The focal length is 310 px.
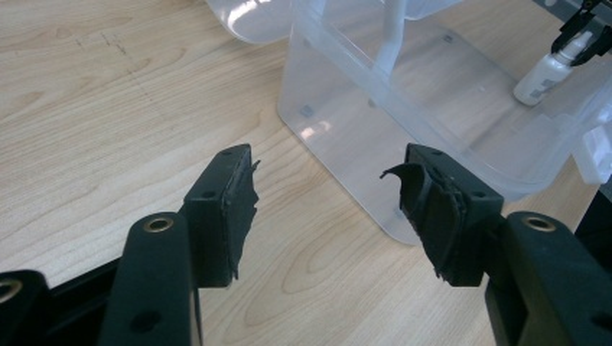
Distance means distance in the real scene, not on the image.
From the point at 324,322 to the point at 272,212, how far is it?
0.081m

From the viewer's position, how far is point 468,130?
324mm

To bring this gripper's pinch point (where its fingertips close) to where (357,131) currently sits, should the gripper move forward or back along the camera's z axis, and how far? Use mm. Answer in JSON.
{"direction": "forward", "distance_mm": 102}

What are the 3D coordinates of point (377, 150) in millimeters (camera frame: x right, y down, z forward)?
(47, -15, 205)

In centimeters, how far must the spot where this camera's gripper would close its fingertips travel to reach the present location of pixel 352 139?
11.4

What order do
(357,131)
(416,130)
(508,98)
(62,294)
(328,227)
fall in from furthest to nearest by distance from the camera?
1. (508,98)
2. (328,227)
3. (357,131)
4. (416,130)
5. (62,294)

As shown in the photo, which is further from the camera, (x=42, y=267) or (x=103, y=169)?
(x=103, y=169)

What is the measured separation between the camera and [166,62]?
277 millimetres

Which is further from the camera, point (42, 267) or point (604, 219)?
point (604, 219)

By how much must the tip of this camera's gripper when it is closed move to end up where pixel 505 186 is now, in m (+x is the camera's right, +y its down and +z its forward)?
(0.092, 0.011, 0.043)

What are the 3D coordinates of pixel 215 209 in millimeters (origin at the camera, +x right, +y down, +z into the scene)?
(-22, 9, 77)

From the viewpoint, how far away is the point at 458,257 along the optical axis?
0.081m

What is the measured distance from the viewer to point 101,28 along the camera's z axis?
280 millimetres

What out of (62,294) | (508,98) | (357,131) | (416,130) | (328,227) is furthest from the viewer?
(508,98)

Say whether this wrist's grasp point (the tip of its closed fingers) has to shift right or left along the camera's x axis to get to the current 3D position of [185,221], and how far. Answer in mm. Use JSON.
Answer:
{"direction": "left", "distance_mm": 33}

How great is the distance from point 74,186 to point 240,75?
0.159m

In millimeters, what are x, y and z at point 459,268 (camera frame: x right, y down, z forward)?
(40, 25, 82)

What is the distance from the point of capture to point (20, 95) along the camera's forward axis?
229 millimetres

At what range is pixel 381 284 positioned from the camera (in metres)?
0.218

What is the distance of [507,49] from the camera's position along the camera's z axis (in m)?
0.432

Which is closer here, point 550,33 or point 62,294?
point 62,294

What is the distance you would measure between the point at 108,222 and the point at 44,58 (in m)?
0.160

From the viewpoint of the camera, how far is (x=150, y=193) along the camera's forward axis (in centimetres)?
21.4

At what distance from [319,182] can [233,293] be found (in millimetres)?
104

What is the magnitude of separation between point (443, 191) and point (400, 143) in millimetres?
106

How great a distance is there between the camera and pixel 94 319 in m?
0.065

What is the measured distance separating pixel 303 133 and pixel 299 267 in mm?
107
